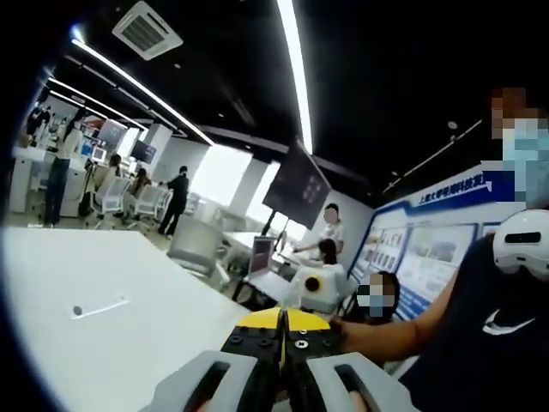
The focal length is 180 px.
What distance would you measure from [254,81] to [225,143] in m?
3.147

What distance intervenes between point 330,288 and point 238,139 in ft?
15.463

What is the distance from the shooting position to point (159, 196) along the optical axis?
2.492 m

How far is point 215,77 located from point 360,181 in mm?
3529

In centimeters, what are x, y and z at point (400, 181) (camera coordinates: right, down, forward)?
(213.2, -78.8, 277.7)

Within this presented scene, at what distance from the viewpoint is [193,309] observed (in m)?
0.623

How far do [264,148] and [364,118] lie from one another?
270.6cm

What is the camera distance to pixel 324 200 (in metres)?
1.283

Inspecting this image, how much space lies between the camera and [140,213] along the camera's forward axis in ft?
7.621

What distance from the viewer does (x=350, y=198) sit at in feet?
14.663

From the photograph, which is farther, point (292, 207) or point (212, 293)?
point (292, 207)

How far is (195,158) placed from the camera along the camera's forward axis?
16.707 feet

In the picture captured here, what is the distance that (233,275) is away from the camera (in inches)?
93.70

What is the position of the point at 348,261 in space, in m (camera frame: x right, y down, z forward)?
(1.592, 0.908, 4.218)

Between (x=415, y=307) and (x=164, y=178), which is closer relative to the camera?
(x=415, y=307)

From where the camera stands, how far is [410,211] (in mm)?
2317

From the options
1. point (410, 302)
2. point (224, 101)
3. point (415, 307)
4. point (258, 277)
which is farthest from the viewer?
point (224, 101)

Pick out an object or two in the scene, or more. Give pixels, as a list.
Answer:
- thin pale strip [104, 309]
- person [480, 334]
- broad white table [129, 334]
